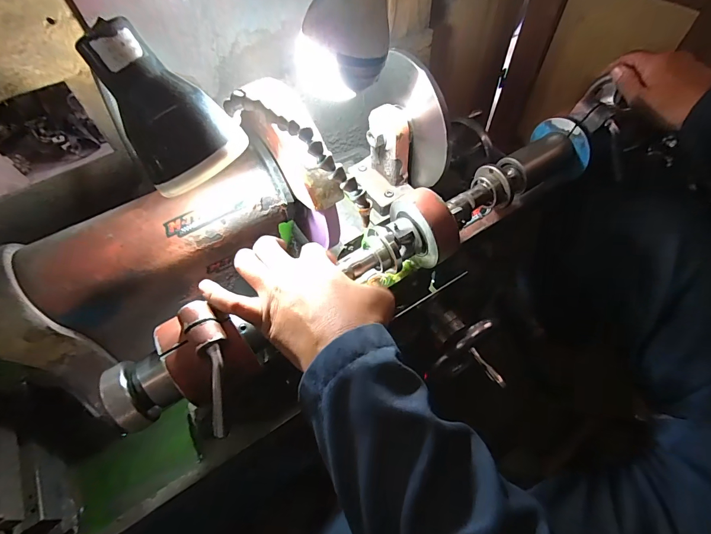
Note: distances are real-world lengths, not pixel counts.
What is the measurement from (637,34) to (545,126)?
104.2 centimetres

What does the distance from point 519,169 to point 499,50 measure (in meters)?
1.09

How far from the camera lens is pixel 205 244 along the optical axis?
38.9cm

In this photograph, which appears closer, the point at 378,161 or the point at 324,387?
the point at 324,387

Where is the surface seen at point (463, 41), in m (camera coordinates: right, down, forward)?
(0.327, -0.681, 1.085)

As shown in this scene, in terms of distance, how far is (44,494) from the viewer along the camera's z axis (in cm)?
42.0

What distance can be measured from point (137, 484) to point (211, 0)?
0.64m

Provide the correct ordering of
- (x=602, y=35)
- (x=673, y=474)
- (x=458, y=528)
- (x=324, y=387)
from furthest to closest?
(x=602, y=35)
(x=673, y=474)
(x=324, y=387)
(x=458, y=528)

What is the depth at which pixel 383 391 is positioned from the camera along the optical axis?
0.770 ft

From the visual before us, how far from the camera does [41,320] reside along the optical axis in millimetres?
336

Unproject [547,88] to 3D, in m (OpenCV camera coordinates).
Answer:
(0.709, -0.658, 1.327)

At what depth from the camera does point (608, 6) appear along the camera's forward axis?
1037 mm

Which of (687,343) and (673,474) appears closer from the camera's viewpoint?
(673,474)

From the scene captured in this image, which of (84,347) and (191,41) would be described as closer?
(84,347)

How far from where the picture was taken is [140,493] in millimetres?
436

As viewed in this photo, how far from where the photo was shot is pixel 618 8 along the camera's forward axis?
1.03 metres

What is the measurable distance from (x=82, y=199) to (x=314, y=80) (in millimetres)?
431

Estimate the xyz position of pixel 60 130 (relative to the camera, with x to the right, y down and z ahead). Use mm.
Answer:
(-1326, -612, 1614)

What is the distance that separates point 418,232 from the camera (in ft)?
1.23

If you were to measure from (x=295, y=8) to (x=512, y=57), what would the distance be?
1.03 m

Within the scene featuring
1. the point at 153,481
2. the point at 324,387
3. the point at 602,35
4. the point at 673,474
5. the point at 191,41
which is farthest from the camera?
the point at 602,35

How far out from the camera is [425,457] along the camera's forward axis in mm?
209

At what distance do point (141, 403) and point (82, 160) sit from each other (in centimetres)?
193.5
